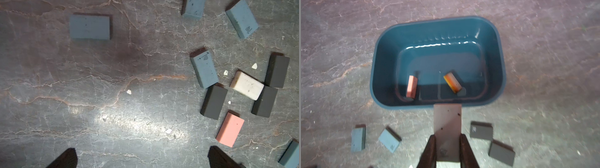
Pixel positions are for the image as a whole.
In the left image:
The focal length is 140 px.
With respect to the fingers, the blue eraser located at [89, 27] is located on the left.
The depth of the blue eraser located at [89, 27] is 156 mm.
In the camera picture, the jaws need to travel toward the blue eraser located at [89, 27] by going up.
